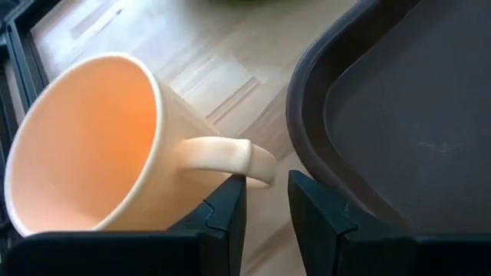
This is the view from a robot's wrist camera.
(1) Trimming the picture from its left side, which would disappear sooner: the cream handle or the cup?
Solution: The cup
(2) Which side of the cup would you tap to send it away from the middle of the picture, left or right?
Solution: Right
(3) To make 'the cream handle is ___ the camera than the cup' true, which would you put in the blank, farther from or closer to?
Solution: Closer to
